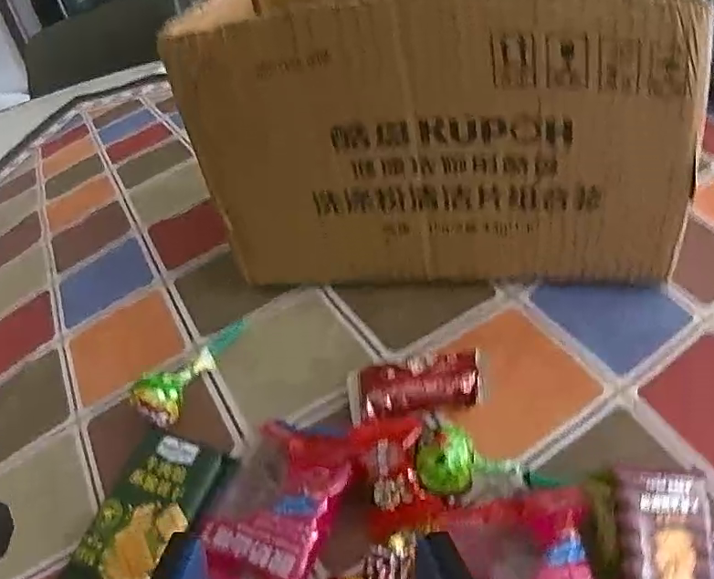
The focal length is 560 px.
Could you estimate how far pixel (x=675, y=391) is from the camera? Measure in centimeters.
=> 22.0 cm
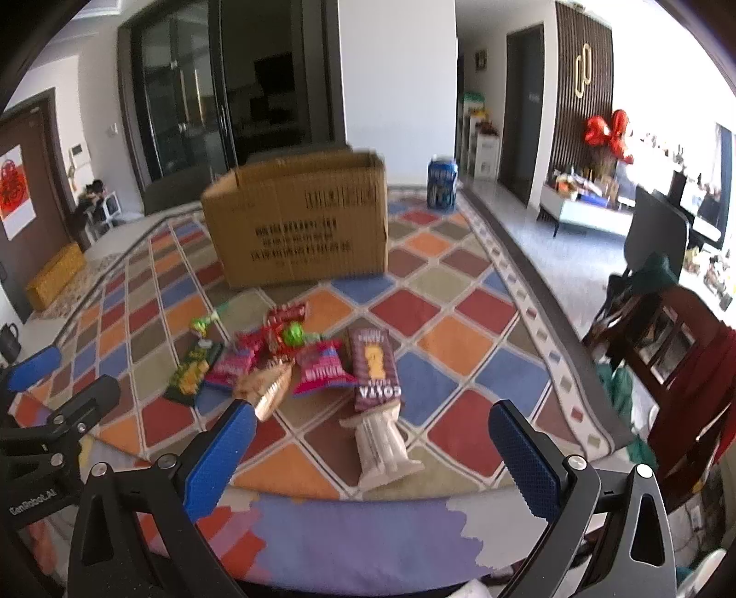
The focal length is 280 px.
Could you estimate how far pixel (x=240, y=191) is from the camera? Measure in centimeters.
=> 28.0 cm
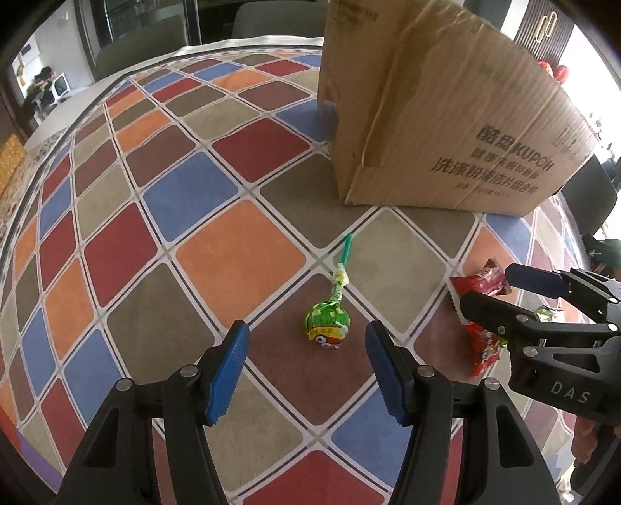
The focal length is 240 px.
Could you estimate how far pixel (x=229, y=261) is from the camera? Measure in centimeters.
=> 14.7 cm
